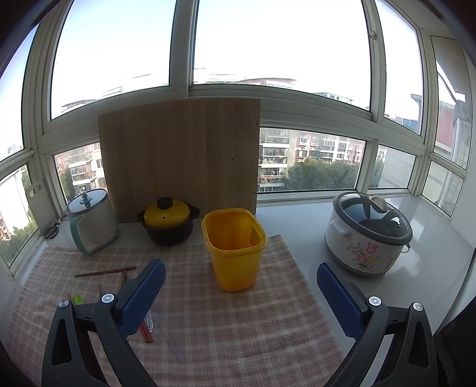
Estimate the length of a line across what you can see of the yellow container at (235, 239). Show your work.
Actual size ≈ 18.7 cm
Opposite edges: (226, 209), (250, 286)
Size in the image = √((250 − 226)² + (286 − 209)²) = 81 px
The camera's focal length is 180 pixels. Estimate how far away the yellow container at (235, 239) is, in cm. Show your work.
Distance from the camera = focal length × actual size / size in the image = 180 × 18.7 / 81 = 41.6 cm
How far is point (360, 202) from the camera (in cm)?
50.4
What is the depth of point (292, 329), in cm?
29.9
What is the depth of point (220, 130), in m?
0.536
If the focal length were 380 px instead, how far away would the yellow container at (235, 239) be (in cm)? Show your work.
Distance from the camera = focal length × actual size / size in the image = 380 × 18.7 / 81 = 87.7 cm
